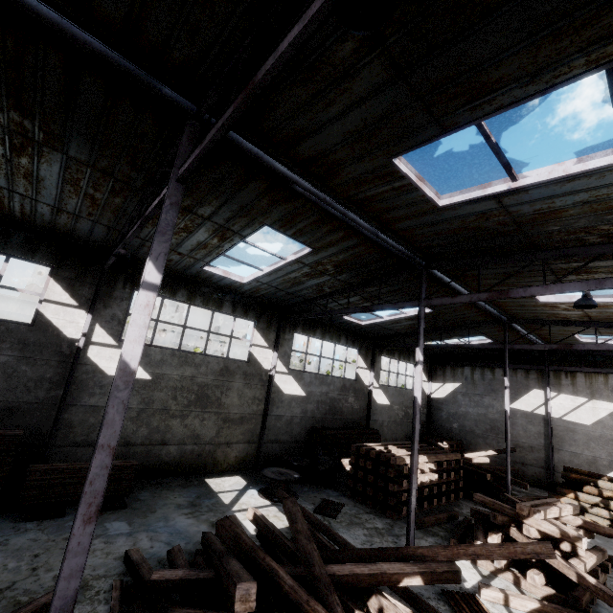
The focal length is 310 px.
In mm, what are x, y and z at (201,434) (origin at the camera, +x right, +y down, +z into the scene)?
(-4424, 5394, 12930)

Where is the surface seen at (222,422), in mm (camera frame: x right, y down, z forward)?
(-3713, 5155, 13578)

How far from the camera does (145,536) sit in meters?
7.73

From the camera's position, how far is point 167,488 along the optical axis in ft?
35.8

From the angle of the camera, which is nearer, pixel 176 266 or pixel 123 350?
pixel 123 350

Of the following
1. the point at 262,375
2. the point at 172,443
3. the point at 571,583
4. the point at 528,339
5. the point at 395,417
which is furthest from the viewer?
the point at 395,417

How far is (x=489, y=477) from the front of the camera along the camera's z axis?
47.6 feet

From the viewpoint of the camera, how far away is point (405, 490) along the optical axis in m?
11.8

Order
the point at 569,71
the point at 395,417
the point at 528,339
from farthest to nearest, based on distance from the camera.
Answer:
the point at 395,417 → the point at 528,339 → the point at 569,71

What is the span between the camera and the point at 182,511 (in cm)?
931

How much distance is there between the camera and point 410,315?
15844 millimetres

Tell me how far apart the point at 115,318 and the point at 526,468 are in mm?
24495

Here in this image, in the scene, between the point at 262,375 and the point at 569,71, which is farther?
the point at 262,375

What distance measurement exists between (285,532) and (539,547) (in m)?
6.52

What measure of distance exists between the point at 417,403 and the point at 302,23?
918 cm

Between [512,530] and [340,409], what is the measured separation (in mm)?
10602

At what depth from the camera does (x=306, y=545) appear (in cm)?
517

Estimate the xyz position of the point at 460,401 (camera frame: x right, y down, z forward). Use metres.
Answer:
(11.69, 7.25, 23.31)

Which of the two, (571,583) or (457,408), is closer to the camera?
(571,583)

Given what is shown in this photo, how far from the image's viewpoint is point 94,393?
10.7 meters

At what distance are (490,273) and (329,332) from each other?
9916mm

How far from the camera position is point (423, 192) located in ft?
21.2

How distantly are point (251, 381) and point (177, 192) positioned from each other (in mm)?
11061
